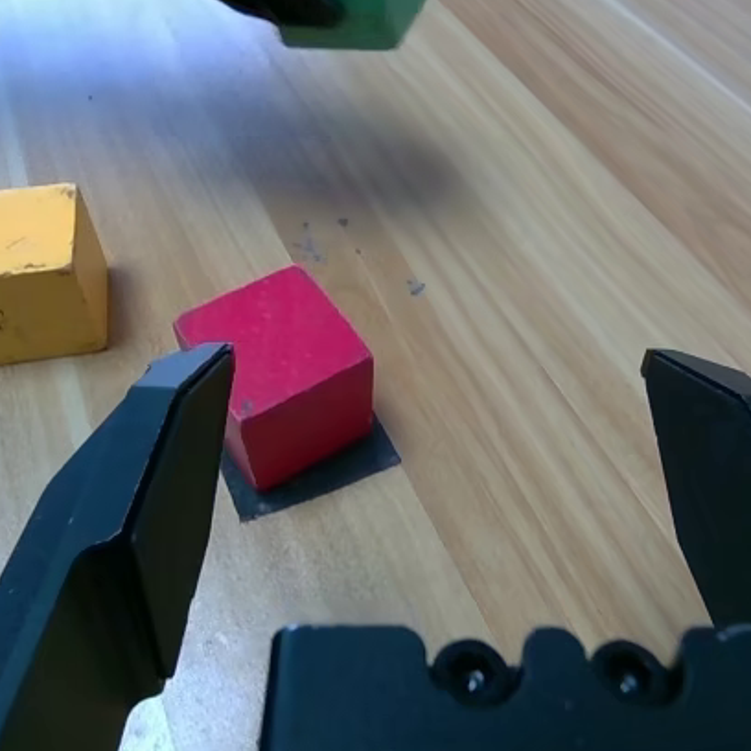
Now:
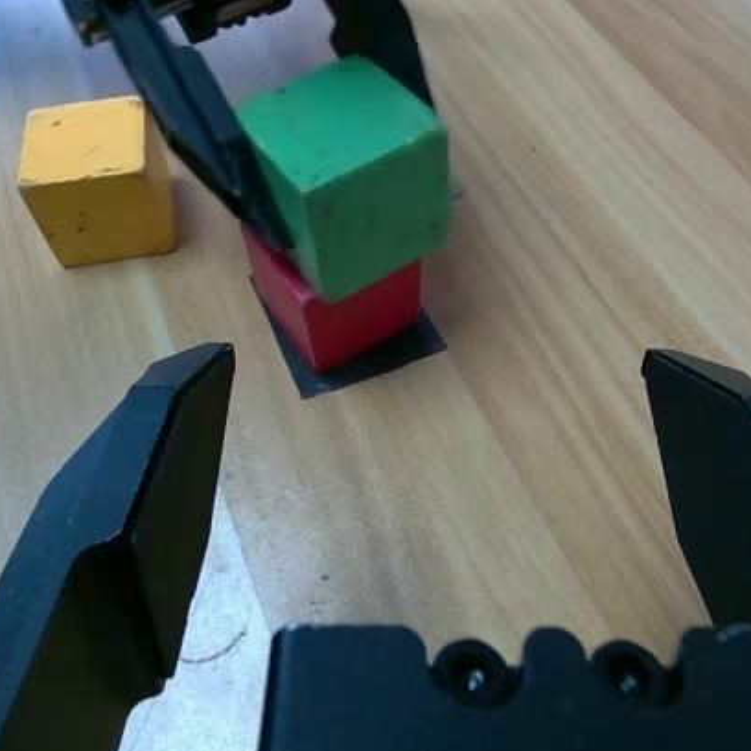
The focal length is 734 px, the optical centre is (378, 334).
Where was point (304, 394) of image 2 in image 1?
[244, 517]
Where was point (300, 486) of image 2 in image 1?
[234, 628]
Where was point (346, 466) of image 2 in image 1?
[287, 603]
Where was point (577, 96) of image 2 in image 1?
[539, 188]
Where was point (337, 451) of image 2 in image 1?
[277, 585]
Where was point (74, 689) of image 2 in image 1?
on the gripper
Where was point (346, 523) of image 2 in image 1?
hidden
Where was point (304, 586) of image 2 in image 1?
out of view
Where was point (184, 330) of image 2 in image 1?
hidden
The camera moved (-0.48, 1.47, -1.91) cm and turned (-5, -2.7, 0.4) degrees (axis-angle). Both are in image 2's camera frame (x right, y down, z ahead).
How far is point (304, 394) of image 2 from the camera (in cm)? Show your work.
Same point in image 1: (244, 517)
Lens distortion: small
Corrected for the turn = (244, 517) rotated by (5, 2.7, -0.4) degrees = (283, 450)
Shift in y = 450 − 394 = 56 px
Pixels from centre = 450 − 334 = 116 px
Depth = (focal length × move down − pixels from centre × move ahead) ÷ shift = (734 × 1.47 − 116 × (-1.91)) ÷ 56 = (1078.98 − (-221.56)) ÷ 56 = 1300.54 ÷ 56 = 23.2 cm
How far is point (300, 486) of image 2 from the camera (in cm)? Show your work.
Same point in image 1: (234, 628)
Lens distortion: small
Corrected for the turn = (234, 628) rotated by (5, 2.7, -0.4) degrees = (275, 555)
Shift in y = 555 − 486 = 69 px
Pixels from centre = 555 − 334 = 221 px
Depth = (focal length × move down − pixels from centre × move ahead) ÷ shift = (734 × 1.47 − 221 × (-1.91)) ÷ 69 = (1078.98 − (-422.11)) ÷ 69 = 1501.09 ÷ 69 = 21.8 cm
